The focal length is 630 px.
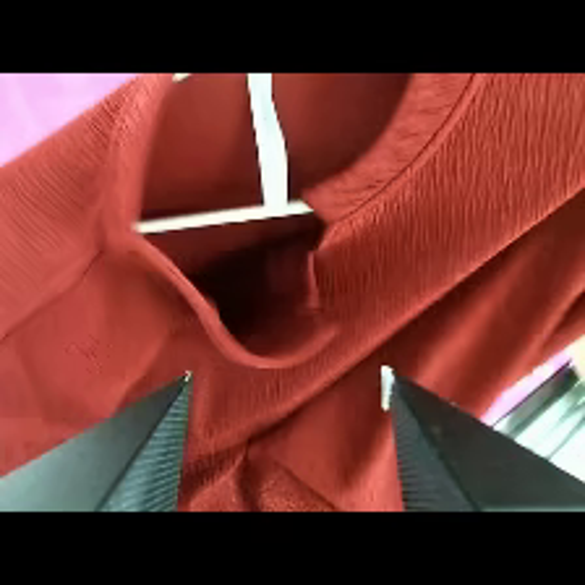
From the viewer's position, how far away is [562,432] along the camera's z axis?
69.8 cm
